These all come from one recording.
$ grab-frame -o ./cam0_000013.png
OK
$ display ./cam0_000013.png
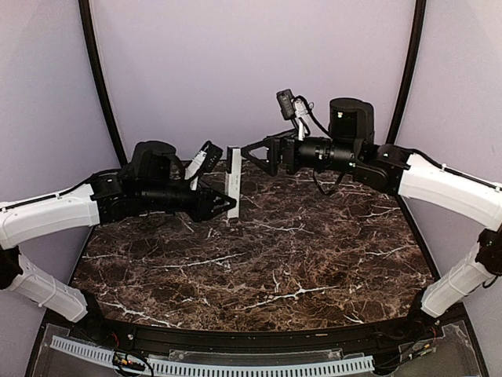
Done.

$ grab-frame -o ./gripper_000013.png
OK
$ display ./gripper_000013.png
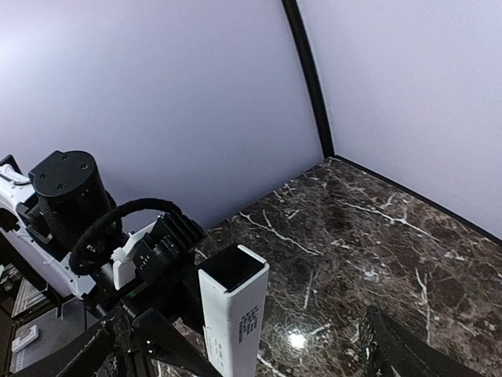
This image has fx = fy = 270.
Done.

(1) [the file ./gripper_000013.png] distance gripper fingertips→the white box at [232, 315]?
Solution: roughly 0.032 m
